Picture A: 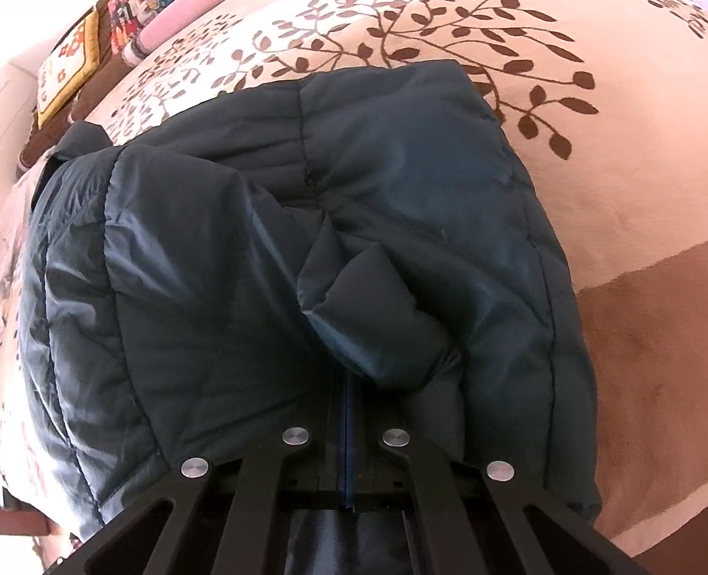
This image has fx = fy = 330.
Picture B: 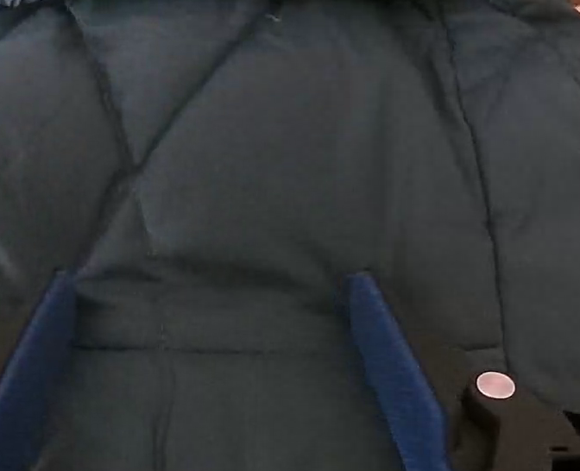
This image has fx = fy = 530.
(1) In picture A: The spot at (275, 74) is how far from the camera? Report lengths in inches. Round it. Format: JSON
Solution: {"estimate_in": 10}
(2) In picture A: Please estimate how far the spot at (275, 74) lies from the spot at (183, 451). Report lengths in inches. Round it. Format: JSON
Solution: {"estimate_in": 12}
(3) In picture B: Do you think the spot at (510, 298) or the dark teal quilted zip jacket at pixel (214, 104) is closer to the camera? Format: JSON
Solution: {"estimate": "spot at (510, 298)"}
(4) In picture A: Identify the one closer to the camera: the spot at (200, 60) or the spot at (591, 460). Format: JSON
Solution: {"estimate": "spot at (591, 460)"}
